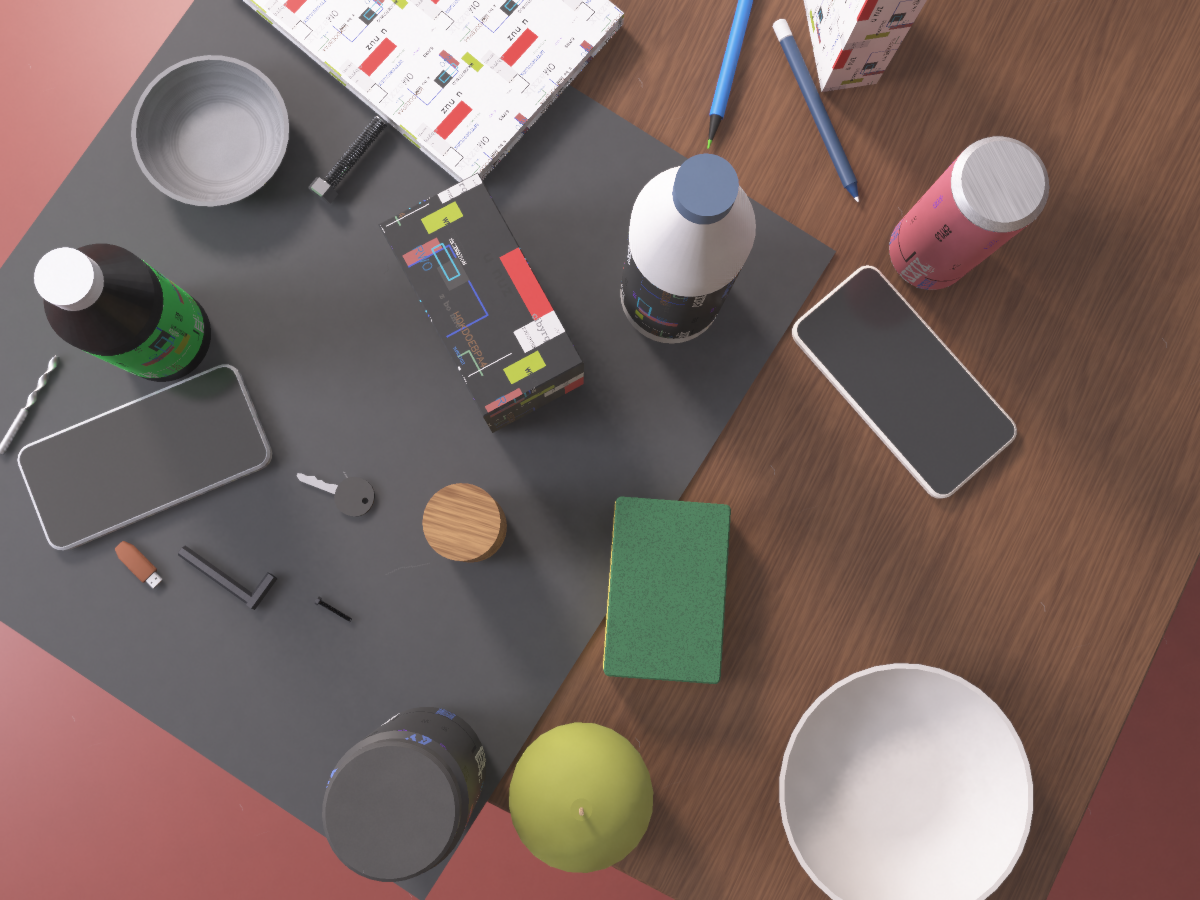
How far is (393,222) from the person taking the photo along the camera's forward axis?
0.673m

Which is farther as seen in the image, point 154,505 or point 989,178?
point 154,505

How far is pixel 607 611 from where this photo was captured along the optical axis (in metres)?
0.709

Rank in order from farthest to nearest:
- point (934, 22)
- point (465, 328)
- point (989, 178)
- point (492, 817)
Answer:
point (492, 817) → point (934, 22) → point (465, 328) → point (989, 178)

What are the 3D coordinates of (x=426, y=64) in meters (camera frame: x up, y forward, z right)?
(0.246, 0.745, -0.111)

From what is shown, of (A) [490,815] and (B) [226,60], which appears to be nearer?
(B) [226,60]

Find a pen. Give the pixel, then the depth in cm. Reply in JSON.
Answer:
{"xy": [816, 107], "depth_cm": 75.6}

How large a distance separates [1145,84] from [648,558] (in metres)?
0.457

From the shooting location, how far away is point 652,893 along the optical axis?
1.349m

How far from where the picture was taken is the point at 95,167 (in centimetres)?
75.0

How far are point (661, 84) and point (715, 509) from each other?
0.930 feet

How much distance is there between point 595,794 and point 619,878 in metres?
0.773

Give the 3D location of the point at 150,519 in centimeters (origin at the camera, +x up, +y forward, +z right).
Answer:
(-4.3, 72.6, -27.9)

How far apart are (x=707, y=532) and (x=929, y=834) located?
23.0 centimetres

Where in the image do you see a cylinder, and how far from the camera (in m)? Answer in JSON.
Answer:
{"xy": [464, 523], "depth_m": 0.668}

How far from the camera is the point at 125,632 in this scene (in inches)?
28.26

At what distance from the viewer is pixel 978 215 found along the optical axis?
0.622 m

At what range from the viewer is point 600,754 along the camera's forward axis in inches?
25.69

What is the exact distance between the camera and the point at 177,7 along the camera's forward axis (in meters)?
1.456
